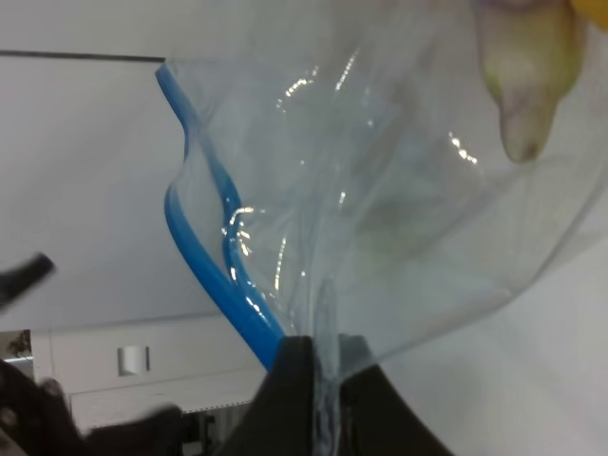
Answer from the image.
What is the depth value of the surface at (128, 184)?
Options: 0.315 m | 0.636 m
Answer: 0.636 m
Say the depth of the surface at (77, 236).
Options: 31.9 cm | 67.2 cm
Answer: 67.2 cm
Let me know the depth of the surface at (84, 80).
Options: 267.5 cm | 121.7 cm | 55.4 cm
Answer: 55.4 cm
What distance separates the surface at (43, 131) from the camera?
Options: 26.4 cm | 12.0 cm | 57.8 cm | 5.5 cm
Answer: 57.8 cm
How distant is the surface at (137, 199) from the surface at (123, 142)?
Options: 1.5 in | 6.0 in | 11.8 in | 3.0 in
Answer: 3.0 in
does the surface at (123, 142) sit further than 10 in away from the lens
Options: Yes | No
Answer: Yes
